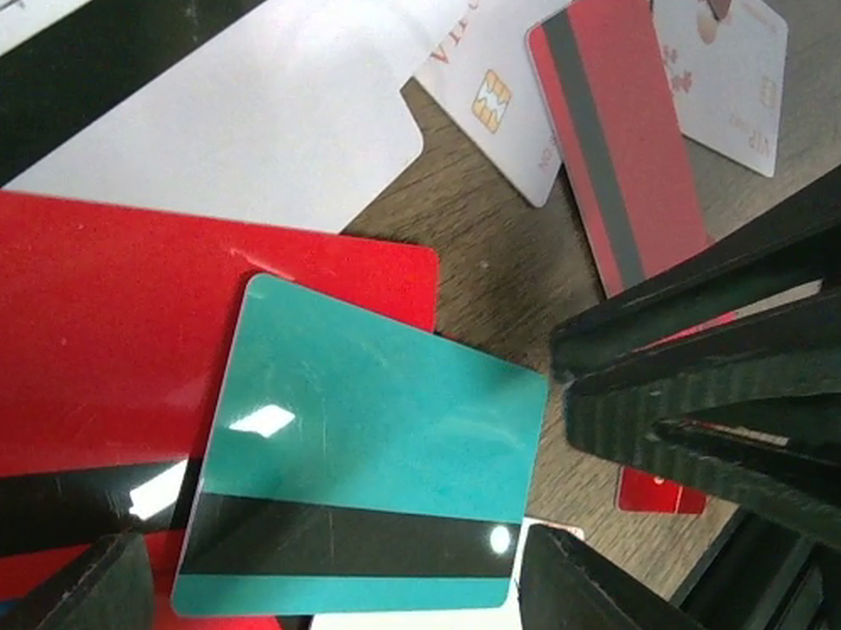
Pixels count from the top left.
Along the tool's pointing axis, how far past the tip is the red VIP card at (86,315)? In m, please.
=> 0.012 metres.
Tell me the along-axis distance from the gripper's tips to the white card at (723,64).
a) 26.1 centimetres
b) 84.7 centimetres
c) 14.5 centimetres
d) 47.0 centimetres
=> c
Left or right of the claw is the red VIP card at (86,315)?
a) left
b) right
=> a
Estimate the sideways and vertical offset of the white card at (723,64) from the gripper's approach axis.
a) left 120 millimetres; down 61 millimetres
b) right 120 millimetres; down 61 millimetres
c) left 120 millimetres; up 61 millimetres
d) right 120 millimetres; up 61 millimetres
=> d
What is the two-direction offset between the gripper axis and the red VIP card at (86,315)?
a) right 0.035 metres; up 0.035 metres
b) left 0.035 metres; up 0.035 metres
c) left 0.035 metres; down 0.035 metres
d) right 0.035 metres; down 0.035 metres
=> b
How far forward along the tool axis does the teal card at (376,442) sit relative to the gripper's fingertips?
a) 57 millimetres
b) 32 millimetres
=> b
